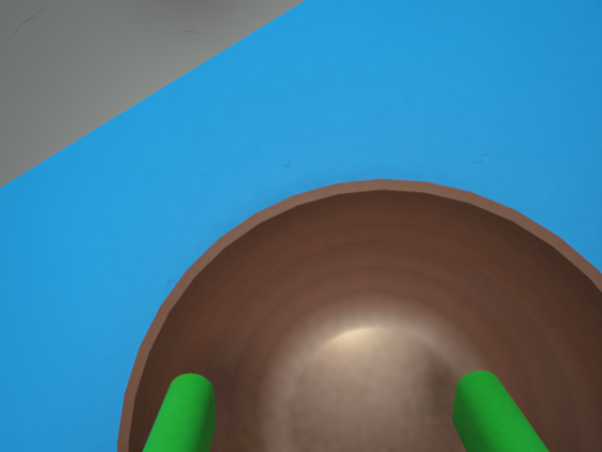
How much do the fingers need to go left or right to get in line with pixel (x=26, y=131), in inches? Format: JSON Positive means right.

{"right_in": -5}

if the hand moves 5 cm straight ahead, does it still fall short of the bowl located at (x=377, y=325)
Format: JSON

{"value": false}

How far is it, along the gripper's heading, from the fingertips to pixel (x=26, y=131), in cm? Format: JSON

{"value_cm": 9}

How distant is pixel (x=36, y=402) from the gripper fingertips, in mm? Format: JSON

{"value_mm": 112}

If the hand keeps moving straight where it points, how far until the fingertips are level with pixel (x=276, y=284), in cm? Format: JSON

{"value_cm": 3}

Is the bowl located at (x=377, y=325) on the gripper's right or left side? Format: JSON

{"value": "right"}

